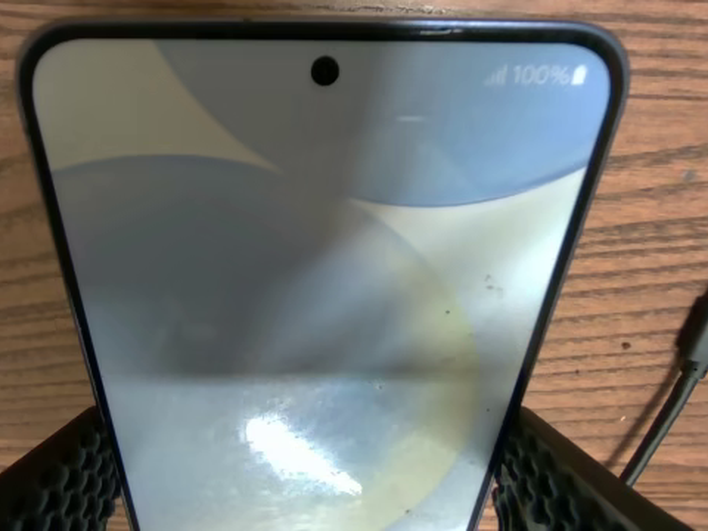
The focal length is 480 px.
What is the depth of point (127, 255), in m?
0.069
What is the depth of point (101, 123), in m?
0.061
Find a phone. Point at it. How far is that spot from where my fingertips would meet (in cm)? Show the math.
Where the fingertips would meet: pixel (287, 435), depth: about 9.5 cm
Phone: pixel (317, 179), depth: about 6.4 cm
Ahead = object depth - fingertip depth = 6.4 - 9.5 = -3.1 cm
Right of the fingertips: about 0.4 cm
Down from the fingertips: about -4.5 cm
Distance = sqrt(ahead^2 + right^2 + down^2) = sqrt((-3.1)^2 + 0.4^2 + (-4.5)^2) = 5.5 cm
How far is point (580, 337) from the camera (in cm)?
15.6
